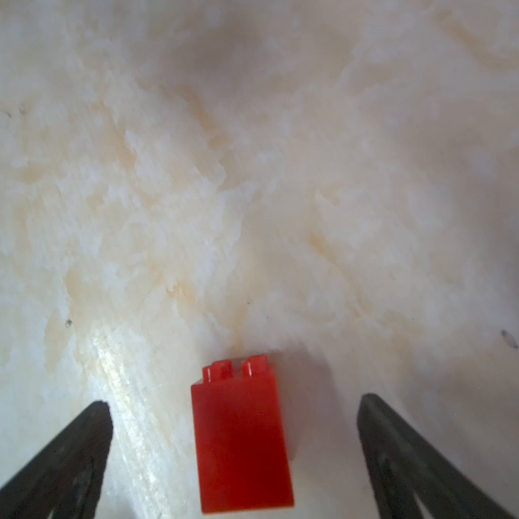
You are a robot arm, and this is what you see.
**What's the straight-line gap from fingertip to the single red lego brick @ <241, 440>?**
19 millimetres

